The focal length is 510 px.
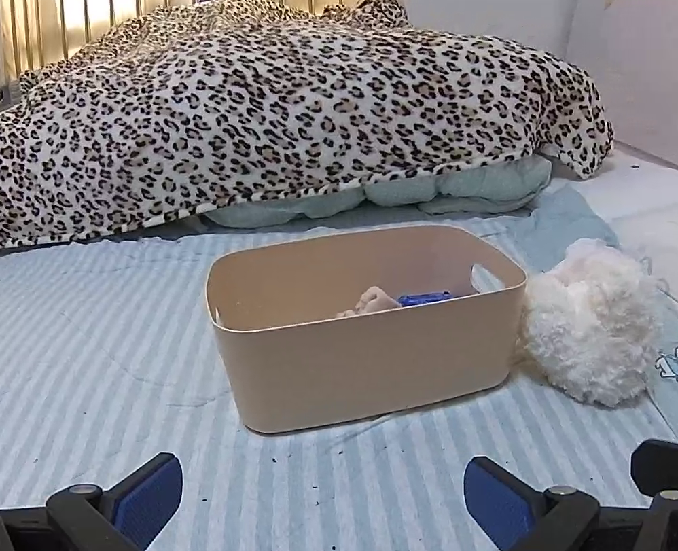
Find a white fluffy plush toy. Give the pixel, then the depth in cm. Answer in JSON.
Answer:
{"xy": [589, 332], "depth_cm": 45.4}

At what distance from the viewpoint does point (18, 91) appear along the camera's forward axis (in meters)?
1.392

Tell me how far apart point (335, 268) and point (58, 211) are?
2.010 feet

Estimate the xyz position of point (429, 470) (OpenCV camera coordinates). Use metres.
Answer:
(0.077, 0.163, 0.403)

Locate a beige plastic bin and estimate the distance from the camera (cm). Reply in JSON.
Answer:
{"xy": [365, 373], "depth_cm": 43.1}

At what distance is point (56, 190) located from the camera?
866 millimetres

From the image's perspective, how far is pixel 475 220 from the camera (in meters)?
0.960

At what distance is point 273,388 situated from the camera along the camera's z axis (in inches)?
16.58

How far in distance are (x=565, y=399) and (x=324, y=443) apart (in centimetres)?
25.1

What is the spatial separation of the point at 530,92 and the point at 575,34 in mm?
841

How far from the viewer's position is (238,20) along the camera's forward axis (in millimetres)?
1462

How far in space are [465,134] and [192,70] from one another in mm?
514

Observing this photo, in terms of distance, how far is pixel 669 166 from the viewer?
1.053 metres

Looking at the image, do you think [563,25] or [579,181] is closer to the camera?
[579,181]

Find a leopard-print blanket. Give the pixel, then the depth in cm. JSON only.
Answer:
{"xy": [256, 115], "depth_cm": 85.7}

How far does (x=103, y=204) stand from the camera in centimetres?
87.9

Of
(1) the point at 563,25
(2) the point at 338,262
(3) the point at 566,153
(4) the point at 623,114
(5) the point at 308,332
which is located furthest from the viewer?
(1) the point at 563,25

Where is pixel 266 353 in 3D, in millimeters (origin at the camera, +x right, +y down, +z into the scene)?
(-58, 62, 404)

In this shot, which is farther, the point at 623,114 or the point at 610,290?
the point at 623,114

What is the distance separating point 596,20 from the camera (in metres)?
1.306

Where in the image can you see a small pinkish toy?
(375, 301)
